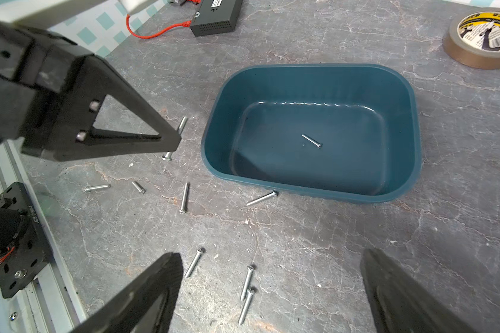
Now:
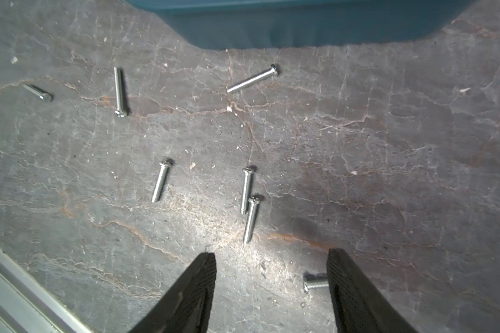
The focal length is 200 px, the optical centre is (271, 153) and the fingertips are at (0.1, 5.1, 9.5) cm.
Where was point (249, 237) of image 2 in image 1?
[242, 320]
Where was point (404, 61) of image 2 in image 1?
[356, 214]
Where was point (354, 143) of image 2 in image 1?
[321, 263]
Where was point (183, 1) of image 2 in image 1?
[234, 177]
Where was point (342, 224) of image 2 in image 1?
[307, 325]
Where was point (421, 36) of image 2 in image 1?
[366, 203]
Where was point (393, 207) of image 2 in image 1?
[343, 319]
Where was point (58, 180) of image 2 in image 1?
[130, 247]
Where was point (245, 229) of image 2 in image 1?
[241, 313]
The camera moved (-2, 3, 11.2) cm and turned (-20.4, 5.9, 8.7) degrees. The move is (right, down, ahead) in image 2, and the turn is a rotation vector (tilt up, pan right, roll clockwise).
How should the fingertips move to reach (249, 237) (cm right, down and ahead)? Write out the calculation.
Same point in image 1: (242, 320)
Lens distortion: small
Corrected for the turn = (242, 320) rotated by (20.4, -5.9, -8.7) degrees = (245, 228)
Shift in y = 228 - 237 = -9 px, too small to triangulate
Depth: about 15.9 cm
Right of the camera: about -1.8 cm
Down from the camera: about 6.2 cm
From the fingertips = (right, down, depth) - fingertips = (-1.8, 6.2, 15.9) - (0.1, 5.1, 9.5) = (-1.9, 1.1, 6.4) cm
Between the fingers? no
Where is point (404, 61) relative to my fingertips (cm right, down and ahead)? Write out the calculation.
Same point in image 1: (356, 214)
Lens distortion: small
Corrected for the turn = (356, 214) rotated by (20.4, -5.9, -8.7) degrees = (333, 129)
Shift in x = 333 - 404 = -71 px
Pixels from centre = 333 - 271 = 62 px
Depth = (focal length * move right - pixels from centre * move ahead) / shift = (200 * (-2) - 62 * 11.2) / (-71) = (-400 - 694.4) / (-71) = -1094.4 / (-71) = 15.4 cm
Right of the camera: about 10.2 cm
Down from the camera: about -6.6 cm
From the fingertips = (right, down, depth) - fingertips = (10.2, -6.6, 15.4) - (0.1, 5.1, 9.5) = (10.1, -11.7, 5.9) cm
Between the fingers? no
